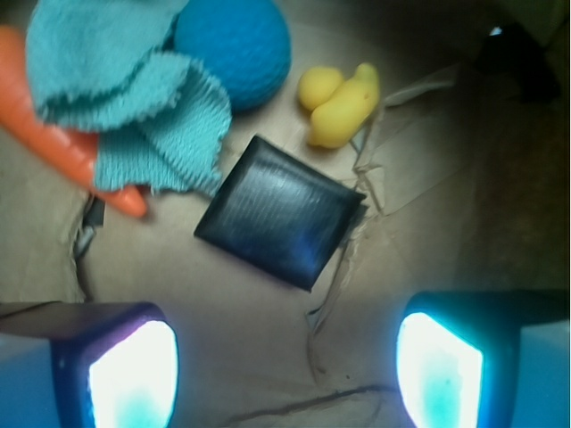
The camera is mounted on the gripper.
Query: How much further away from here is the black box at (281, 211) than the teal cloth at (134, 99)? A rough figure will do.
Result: roughly 21 mm
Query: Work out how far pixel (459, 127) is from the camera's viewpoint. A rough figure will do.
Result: roughly 136 mm
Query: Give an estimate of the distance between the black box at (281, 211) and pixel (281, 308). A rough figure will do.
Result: roughly 47 mm
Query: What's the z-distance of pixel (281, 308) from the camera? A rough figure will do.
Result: roughly 128 mm
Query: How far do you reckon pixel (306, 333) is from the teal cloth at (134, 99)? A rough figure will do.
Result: roughly 112 mm
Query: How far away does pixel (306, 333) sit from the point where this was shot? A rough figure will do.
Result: roughly 129 mm
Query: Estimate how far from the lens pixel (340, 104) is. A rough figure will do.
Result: roughly 104 mm
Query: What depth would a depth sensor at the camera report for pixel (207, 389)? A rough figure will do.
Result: roughly 122 mm
